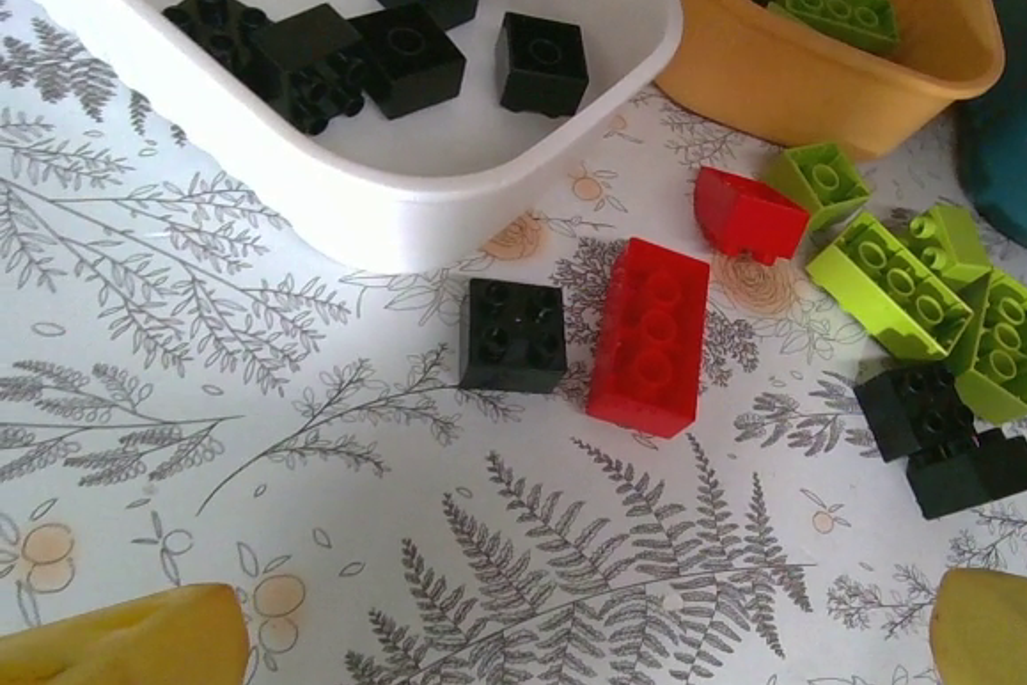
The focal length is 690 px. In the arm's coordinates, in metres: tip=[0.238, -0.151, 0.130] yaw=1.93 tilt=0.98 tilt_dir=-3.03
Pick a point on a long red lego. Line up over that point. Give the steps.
Long red lego: at (650, 332)
Going straight down, the gripper lands at: (446, 671)
Gap right in the image ~ 0.057 m
Gap up in the image ~ 0.104 m
Image right, in the arm's axes = (cos(yaw), sin(yaw)) = (cos(1.93), sin(1.93)) = (-0.352, 0.936)
Image up, in the arm's axes = (-sin(yaw), cos(yaw)) = (-0.936, -0.352)
Move = gap right * image right + gap up * image up = 0.057 * (-0.352, 0.936) + 0.104 * (-0.936, -0.352) = (-0.117, 0.017) m
Goal = tip + move = (0.238, -0.151) + (-0.117, 0.017) = (0.121, -0.134) m
Distance to move = sqrt((-0.117)**2 + 0.017**2) = 0.118 m
Lined up to begin with (within 0.02 m)? 0.118 >= 0.02, so no
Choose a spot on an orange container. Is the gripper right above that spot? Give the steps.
Orange container: at (834, 84)
Going straight down, the gripper lands at: (446, 671)
Gap right in the image ~ 0.132 m
Gap up in the image ~ 0.215 m
Image right, in the arm's axes = (cos(yaw), sin(yaw)) = (cos(1.93), sin(1.93)) = (-0.352, 0.936)
Image up, in the arm's axes = (-sin(yaw), cos(yaw)) = (-0.936, -0.352)
Move = gap right * image right + gap up * image up = 0.132 * (-0.352, 0.936) + 0.215 * (-0.936, -0.352) = (-0.248, 0.048) m
Goal = tip + move = (0.238, -0.151) + (-0.248, 0.048) = (-0.010, -0.103) m
Distance to move = sqrt((-0.248)**2 + 0.048**2) = 0.253 m
Lined up (within 0.02 m)? 0.253 >= 0.02, so no
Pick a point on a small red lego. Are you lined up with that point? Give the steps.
Small red lego: at (745, 215)
Going straight down, the gripper lands at: (446, 671)
Gap right in the image ~ 0.094 m
Gap up in the image ~ 0.154 m
Image right, in the arm's axes = (cos(yaw), sin(yaw)) = (cos(1.93), sin(1.93)) = (-0.352, 0.936)
Image up, in the arm's axes = (-sin(yaw), cos(yaw)) = (-0.936, -0.352)
Move = gap right * image right + gap up * image up = 0.094 * (-0.352, 0.936) + 0.154 * (-0.936, -0.352) = (-0.177, 0.034) m
Goal = tip + move = (0.238, -0.151) + (-0.177, 0.034) = (0.061, -0.117) m
Distance to move = sqrt((-0.177)**2 + 0.034**2) = 0.180 m
Lined up (within 0.02 m)? 0.180 >= 0.02, so no
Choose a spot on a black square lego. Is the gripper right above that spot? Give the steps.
Black square lego: at (515, 332)
Going straight down, the gripper lands at: (446, 671)
Gap right in the image ~ 0.011 m
Gap up in the image ~ 0.097 m
Image right, in the arm's axes = (cos(yaw), sin(yaw)) = (cos(1.93), sin(1.93)) = (-0.352, 0.936)
Image up, in the arm's axes = (-sin(yaw), cos(yaw)) = (-0.936, -0.352)
Move = gap right * image right + gap up * image up = 0.011 * (-0.352, 0.936) + 0.097 * (-0.936, -0.352) = (-0.095, -0.024) m
Goal = tip + move = (0.238, -0.151) + (-0.095, -0.024) = (0.143, -0.175) m
Distance to move = sqrt((-0.095)**2 + (-0.024)**2) = 0.098 m
Lined up (within 0.02 m)? 0.098 >= 0.02, so no
